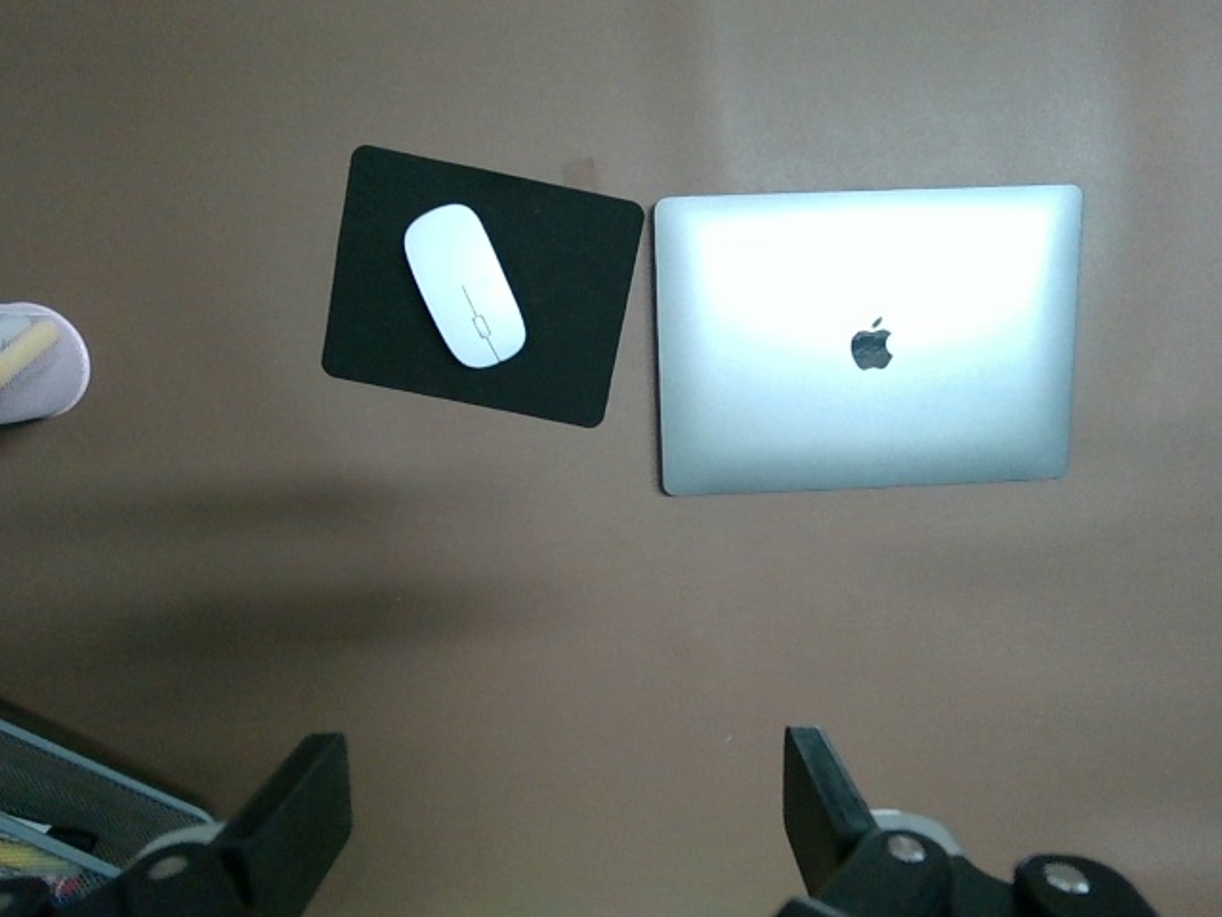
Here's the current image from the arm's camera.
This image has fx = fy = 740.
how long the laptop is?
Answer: 30.1 cm
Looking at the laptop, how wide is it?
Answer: 20.9 cm
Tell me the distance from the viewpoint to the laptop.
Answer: 52.8 cm
